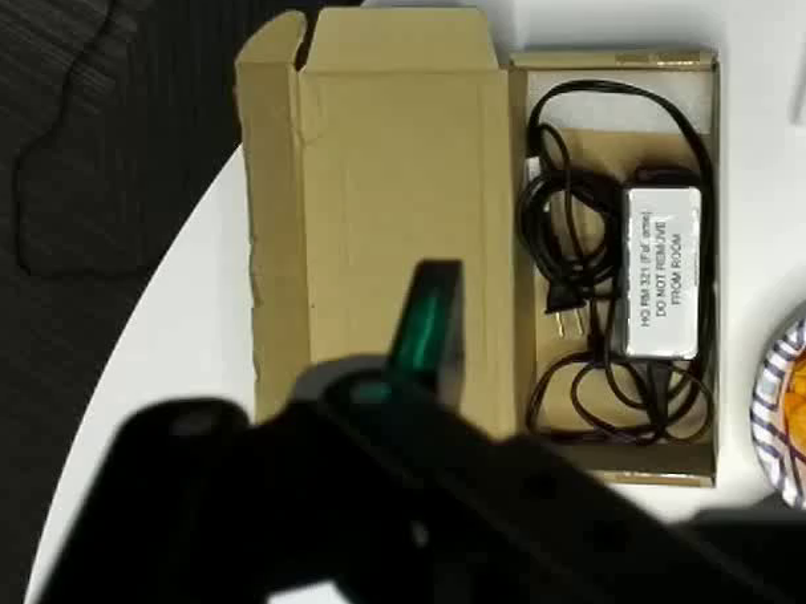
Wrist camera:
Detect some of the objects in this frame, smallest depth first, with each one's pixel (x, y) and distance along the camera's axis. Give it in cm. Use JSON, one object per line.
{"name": "open cardboard box", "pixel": [377, 142], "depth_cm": 57.9}
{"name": "white foam sheet", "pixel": [689, 92], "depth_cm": 58.1}
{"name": "black power adapter", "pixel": [636, 258], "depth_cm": 58.4}

